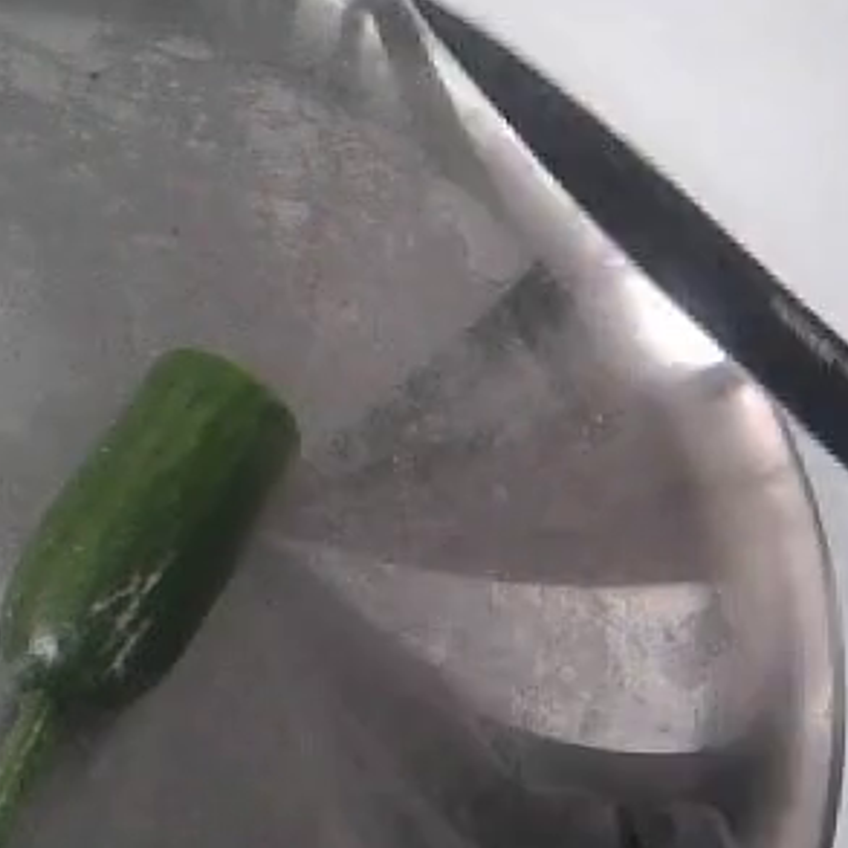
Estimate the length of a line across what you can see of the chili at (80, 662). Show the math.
Physical size ≈ 2.2 cm
Endpoints: (2, 611), (132, 696)
Apparent size = sqrt((132 - 2)^2 + (696 - 611)^2) = 155 px
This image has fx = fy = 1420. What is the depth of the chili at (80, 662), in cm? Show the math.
Depth = focal length * physical size / apparent size = 1420 * 2.2 / 155 = 20.2 cm
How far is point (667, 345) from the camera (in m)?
0.320
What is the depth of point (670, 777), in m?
0.276
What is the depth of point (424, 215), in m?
0.303
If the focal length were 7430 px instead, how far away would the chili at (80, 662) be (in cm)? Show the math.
Depth = focal length * physical size / apparent size = 7430 * 2.2 / 155 = 105.5 cm
